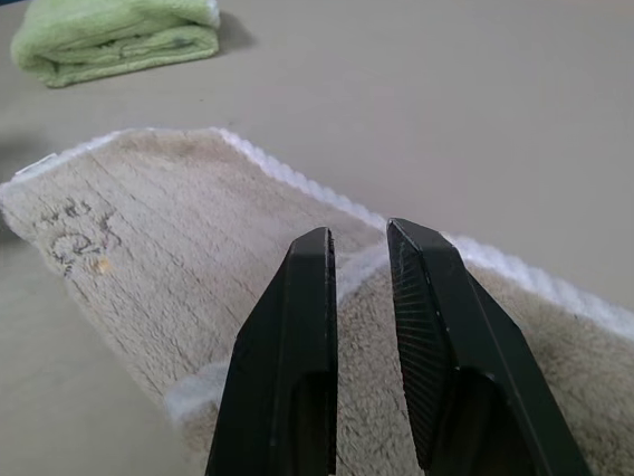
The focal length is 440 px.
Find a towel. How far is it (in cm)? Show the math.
Pixel: (90, 28)
Edge pixels: (11, 43), (216, 2)
Apparent size = sqrt((216 - 11)^2 + (43 - 2)^2) = 209 px
True size ≈ 14.6 cm
Distance from the camera = focal length * true size / apparent size = 440 * 14.6 / 209 = 30.7 cm
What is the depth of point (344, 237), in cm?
17.2
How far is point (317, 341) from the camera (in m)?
0.062
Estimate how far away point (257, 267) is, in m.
0.163
